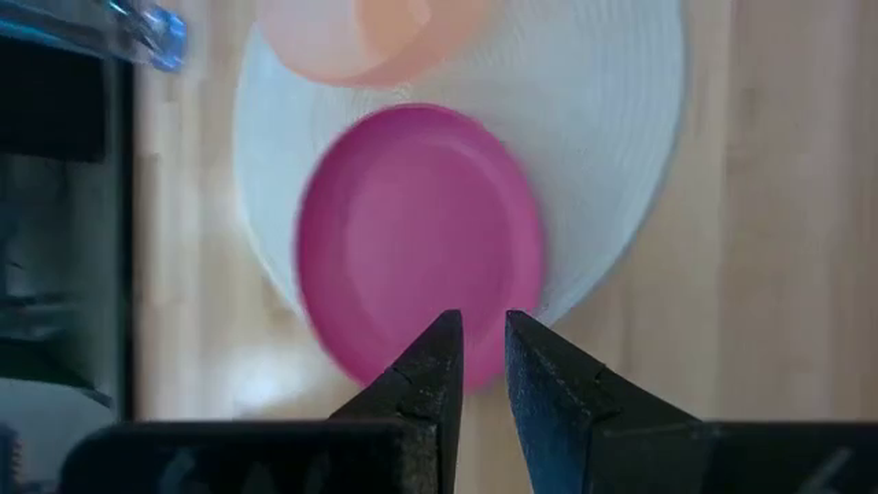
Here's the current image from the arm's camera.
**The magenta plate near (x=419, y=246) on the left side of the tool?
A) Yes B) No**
A

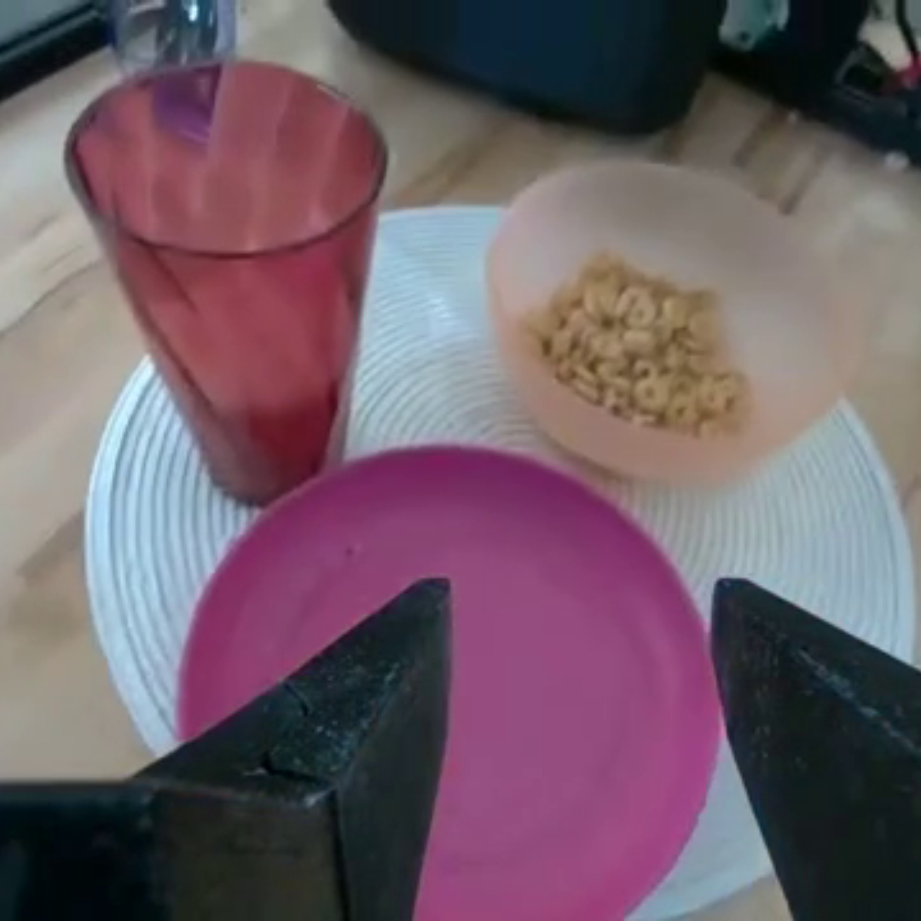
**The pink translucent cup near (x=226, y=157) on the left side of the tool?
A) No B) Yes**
B

